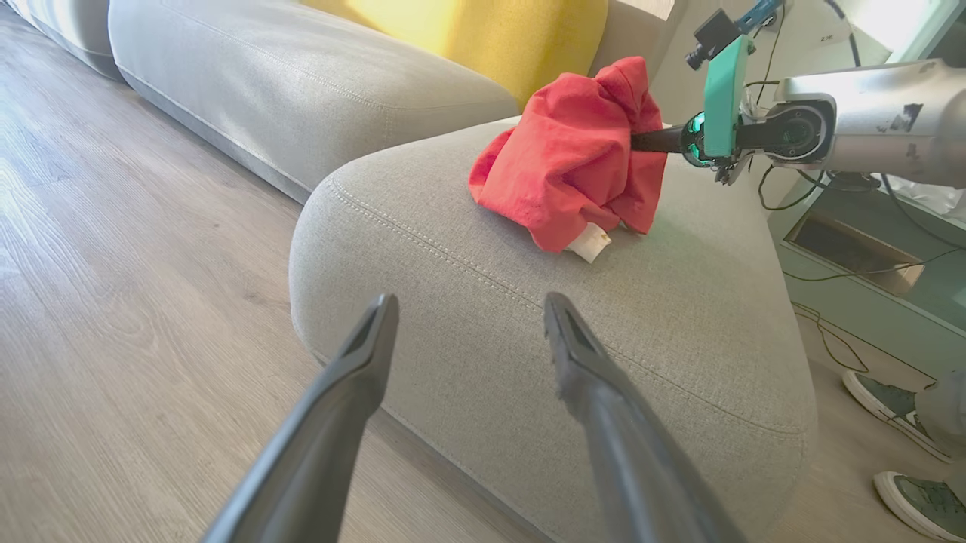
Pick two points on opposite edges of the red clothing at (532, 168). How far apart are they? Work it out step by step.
Actual size ~ 14.7 cm
Endpoints: (469, 184), (629, 146)
Size in the image = sqrt((629 - 469)**2 + (184 - 146)**2) = 164 px
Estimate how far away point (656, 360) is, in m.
0.279
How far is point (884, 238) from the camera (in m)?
1.034
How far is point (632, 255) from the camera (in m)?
0.344
